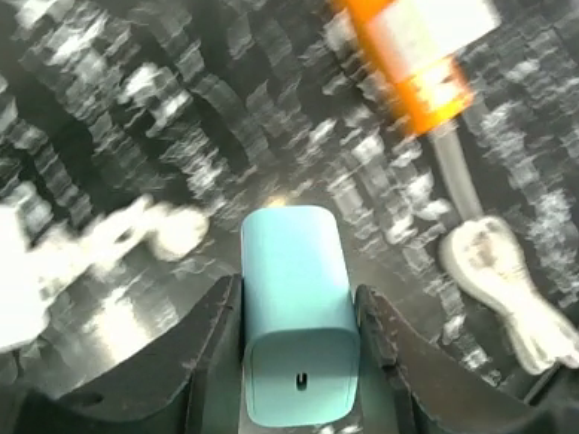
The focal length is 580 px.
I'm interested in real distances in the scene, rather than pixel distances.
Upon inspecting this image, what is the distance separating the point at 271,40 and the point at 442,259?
24.3 cm

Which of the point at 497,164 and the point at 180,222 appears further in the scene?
the point at 497,164

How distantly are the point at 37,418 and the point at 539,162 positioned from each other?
2.108 feet

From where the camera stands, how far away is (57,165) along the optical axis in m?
0.39

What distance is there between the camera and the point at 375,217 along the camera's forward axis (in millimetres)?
496

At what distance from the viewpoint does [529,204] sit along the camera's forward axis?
58.9cm

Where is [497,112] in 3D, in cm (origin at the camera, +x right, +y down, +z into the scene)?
(21.5, -10.8, 59.1)

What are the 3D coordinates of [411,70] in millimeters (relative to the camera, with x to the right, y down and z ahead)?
(106, -128, 502)

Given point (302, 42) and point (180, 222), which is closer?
point (180, 222)

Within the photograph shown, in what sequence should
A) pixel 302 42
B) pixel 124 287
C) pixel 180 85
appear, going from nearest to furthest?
pixel 124 287, pixel 180 85, pixel 302 42

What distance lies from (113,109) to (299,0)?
19.5 centimetres

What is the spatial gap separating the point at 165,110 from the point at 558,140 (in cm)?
43.8

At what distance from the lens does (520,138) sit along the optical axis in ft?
1.97

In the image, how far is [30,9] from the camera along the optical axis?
1.293ft

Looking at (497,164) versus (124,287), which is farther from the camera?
(497,164)

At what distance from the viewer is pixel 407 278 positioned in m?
0.50

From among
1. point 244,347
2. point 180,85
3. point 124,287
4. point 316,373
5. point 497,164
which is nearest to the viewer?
point 244,347

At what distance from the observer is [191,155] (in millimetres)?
429

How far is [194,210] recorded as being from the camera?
0.42 metres

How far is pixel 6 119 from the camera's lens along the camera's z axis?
376 mm

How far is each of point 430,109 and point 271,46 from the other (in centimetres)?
15.2

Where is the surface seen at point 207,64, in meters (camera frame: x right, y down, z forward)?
(-0.062, -0.117, 0.448)

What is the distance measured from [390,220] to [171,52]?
0.742 feet
